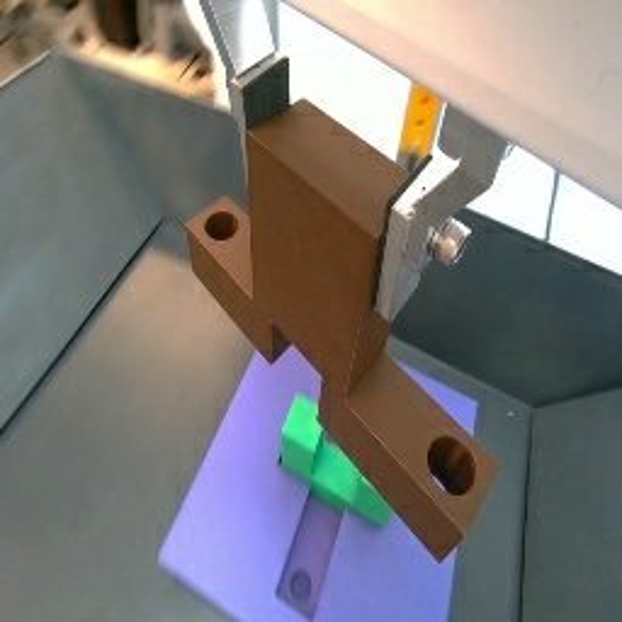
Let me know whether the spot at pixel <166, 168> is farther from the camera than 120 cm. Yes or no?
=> No
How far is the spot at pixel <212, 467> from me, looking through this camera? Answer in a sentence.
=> The depth is 34.9 cm.
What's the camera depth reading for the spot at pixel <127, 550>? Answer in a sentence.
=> I'd estimate 36.2 cm.
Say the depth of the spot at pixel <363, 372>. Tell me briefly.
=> 16.8 cm, roughly.
